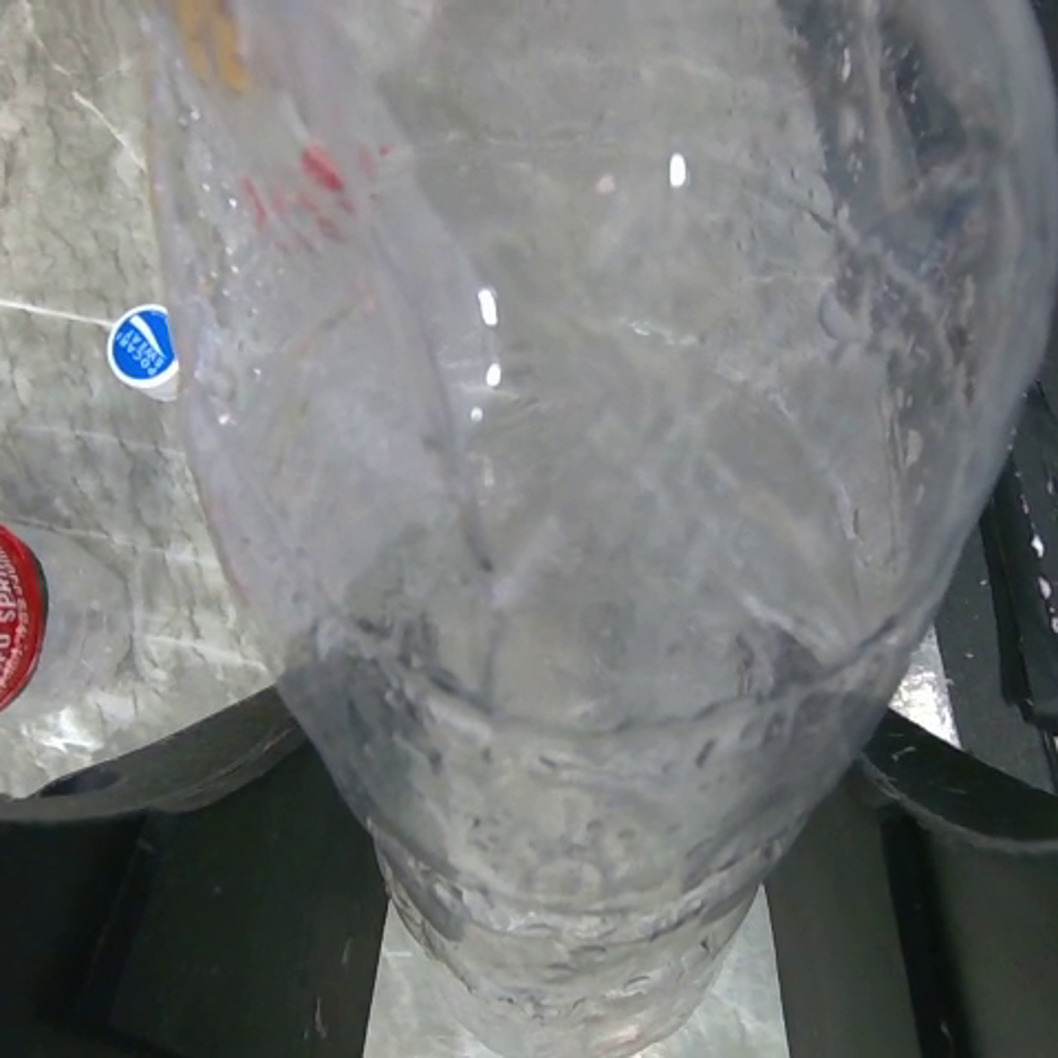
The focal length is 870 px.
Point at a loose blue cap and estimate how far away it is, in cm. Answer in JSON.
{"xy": [142, 347], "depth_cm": 28.8}
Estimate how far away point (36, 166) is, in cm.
31.8
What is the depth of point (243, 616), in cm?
28.9
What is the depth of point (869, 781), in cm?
8.1
